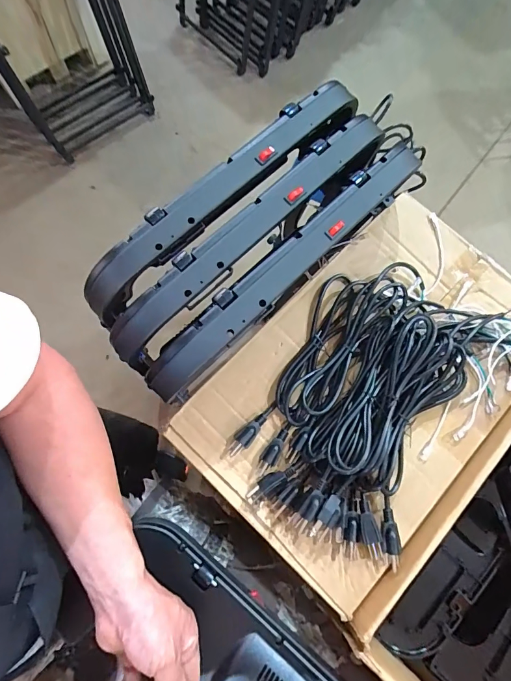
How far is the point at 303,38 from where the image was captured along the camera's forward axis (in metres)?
1.673

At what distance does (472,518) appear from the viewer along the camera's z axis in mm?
618

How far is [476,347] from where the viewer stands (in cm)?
56.6

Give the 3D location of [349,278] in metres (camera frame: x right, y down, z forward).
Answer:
(0.143, -0.095, 0.573)

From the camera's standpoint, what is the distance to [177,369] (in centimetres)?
41.7

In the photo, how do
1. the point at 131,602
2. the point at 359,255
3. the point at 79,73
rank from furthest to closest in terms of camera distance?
1. the point at 79,73
2. the point at 359,255
3. the point at 131,602

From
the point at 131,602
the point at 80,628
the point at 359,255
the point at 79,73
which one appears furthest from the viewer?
the point at 79,73

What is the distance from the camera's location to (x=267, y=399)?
1.755ft

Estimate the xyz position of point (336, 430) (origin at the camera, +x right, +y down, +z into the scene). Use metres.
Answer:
(0.107, 0.119, 0.498)

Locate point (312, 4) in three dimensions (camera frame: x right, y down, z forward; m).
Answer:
(0.230, -1.361, 1.518)

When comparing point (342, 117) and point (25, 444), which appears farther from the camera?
point (342, 117)

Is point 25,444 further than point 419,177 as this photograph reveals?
No

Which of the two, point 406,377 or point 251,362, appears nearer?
point 406,377

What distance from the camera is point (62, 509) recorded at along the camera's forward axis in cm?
38.9

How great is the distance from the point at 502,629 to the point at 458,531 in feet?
0.488

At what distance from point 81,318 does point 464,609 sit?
1771 mm

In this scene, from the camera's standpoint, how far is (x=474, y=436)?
51.9 centimetres

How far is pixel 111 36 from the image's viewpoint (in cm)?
214.9

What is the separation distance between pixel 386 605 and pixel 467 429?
249mm

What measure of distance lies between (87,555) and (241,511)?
0.186m

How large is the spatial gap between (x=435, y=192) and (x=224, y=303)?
5.062ft

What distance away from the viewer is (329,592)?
1.532 ft

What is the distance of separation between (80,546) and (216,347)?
24.5 cm
